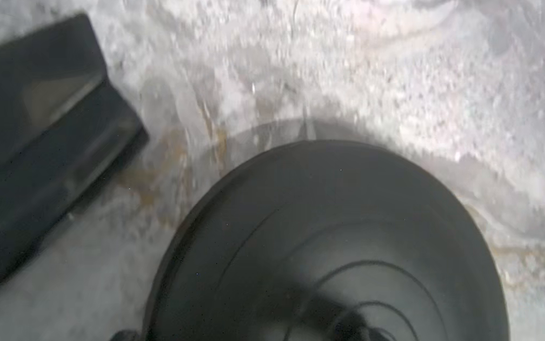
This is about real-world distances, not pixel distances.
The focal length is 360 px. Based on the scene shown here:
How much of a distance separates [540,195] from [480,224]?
0.030 meters

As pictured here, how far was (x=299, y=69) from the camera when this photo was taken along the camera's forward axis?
0.115 m

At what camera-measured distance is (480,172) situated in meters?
0.135

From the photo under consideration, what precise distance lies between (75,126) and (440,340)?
0.112 metres

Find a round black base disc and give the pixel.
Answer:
(328,234)

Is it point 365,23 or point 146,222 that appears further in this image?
point 365,23

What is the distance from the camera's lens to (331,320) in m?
0.100

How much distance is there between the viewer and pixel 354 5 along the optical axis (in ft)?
0.400

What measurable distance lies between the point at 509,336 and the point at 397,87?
0.284 ft

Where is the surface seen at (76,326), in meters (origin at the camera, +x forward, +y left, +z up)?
(0.092, 0.050, -0.037)

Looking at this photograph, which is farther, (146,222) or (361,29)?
(361,29)

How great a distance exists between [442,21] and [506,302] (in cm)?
9.6

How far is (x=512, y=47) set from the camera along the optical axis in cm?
14.2

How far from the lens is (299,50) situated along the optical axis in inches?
4.52

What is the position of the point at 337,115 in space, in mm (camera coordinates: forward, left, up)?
(118, -20, 17)

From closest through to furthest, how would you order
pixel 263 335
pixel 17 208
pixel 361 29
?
pixel 17 208 → pixel 263 335 → pixel 361 29

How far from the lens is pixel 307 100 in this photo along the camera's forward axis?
11.5cm

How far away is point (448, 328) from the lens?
114 millimetres
